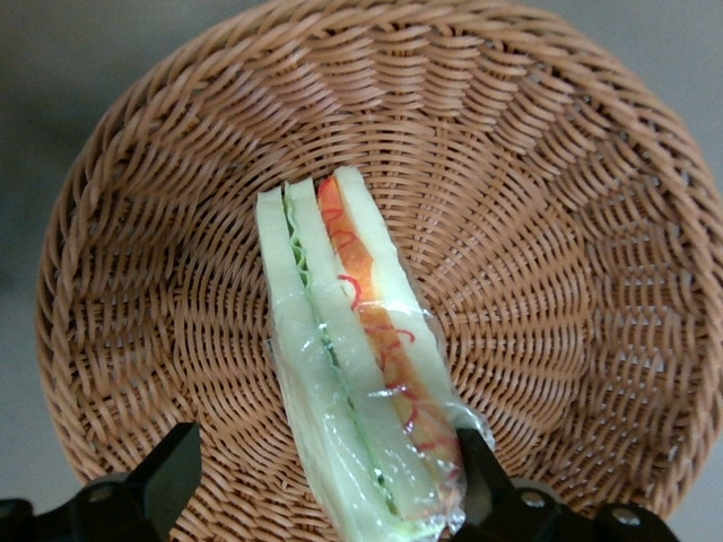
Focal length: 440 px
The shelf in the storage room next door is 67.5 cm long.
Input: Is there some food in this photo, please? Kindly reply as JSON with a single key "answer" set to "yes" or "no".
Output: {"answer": "yes"}
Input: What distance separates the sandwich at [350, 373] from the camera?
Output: About 14.4 centimeters from the camera.
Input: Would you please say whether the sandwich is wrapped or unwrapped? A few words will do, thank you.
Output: Wrapped in clear plastic
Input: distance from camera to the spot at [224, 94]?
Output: 17.1 centimeters, roughly.
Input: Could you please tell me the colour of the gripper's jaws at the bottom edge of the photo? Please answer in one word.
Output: Black
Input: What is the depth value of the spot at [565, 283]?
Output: Approximately 21.7 centimeters.
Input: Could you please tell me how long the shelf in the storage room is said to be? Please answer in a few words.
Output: 67.5 cm long
